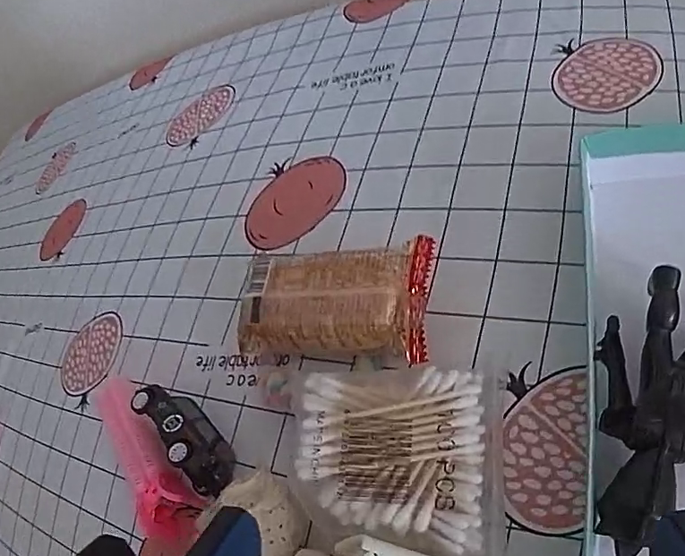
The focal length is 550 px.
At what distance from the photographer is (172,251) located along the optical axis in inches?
14.68

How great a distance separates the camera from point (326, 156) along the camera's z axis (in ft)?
1.12

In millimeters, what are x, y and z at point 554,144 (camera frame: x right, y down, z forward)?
(107, -72, 267)

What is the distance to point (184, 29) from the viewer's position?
625 mm

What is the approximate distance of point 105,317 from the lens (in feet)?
1.25

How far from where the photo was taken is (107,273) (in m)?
0.41

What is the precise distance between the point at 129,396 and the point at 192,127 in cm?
24.4

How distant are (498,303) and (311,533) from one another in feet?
0.41

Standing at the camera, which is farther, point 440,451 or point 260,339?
point 260,339

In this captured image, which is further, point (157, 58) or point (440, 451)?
point (157, 58)

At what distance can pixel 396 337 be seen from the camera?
0.729 ft

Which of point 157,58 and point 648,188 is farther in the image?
point 157,58

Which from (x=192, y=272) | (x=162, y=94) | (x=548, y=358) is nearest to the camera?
(x=548, y=358)

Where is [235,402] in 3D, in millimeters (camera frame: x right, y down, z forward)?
(-58, 63, 282)

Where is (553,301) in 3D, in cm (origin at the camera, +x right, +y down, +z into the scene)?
(9.0, 0.9, 22.6)

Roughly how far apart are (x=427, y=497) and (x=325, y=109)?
0.27 metres

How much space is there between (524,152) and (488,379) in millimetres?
127

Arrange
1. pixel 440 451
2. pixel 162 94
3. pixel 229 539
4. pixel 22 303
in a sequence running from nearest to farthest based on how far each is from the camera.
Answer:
pixel 229 539
pixel 440 451
pixel 22 303
pixel 162 94

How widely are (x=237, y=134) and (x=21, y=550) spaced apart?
0.35 metres

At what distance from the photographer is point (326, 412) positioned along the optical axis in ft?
0.69

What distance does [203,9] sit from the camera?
0.59 metres

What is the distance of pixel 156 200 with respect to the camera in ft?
1.38

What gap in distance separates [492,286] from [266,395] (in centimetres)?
12.4
